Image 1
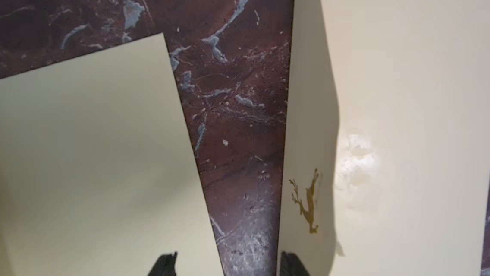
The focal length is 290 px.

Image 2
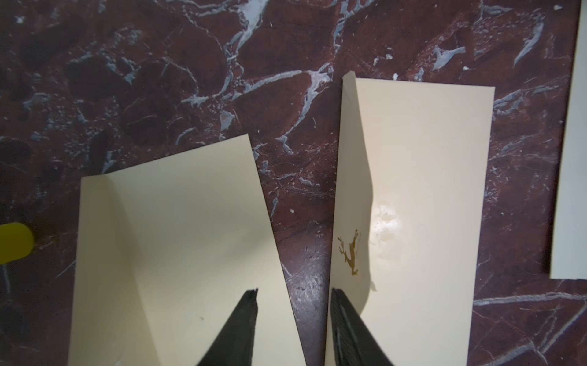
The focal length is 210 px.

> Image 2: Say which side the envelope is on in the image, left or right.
left
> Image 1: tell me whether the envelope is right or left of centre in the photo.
left
